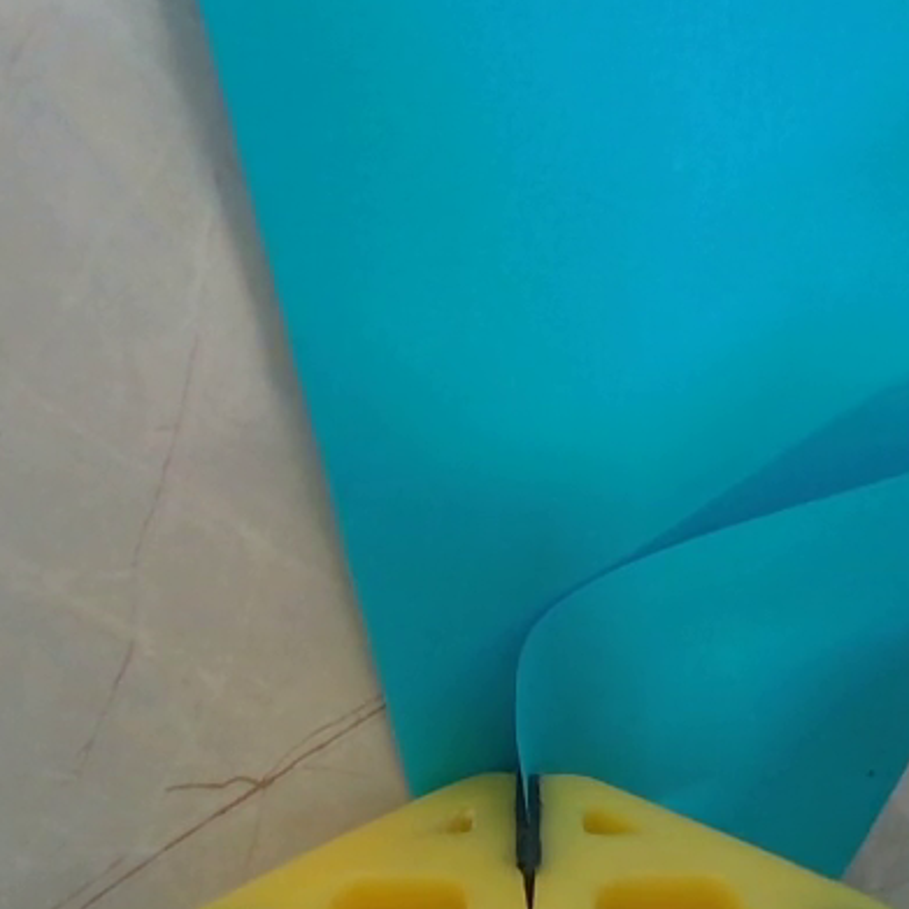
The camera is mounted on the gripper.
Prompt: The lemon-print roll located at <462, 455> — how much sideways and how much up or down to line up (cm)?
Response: no lemon-print roll in this image

